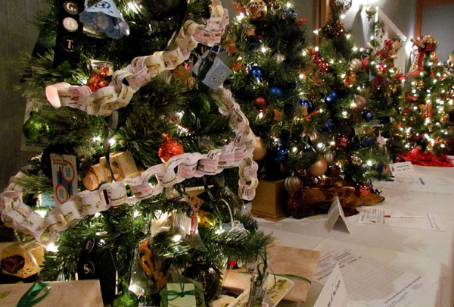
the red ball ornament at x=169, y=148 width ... 4.7 centimetres
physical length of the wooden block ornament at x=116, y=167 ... 10.0 centimetres
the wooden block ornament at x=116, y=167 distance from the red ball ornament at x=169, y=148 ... 10.2 centimetres
